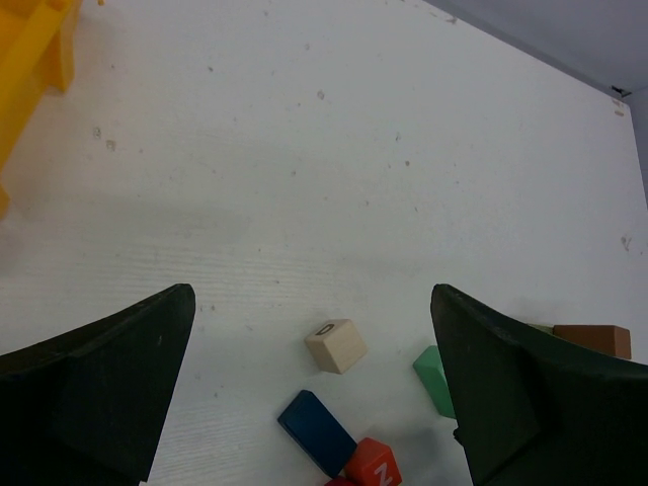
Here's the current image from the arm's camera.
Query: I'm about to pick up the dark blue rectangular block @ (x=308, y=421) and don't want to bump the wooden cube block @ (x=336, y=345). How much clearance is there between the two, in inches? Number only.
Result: 0.7
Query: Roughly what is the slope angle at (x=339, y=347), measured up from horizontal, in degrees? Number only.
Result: 4
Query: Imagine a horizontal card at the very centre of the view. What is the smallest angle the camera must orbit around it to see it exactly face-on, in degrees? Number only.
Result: 31
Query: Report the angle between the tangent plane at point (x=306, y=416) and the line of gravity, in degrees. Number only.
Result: 88
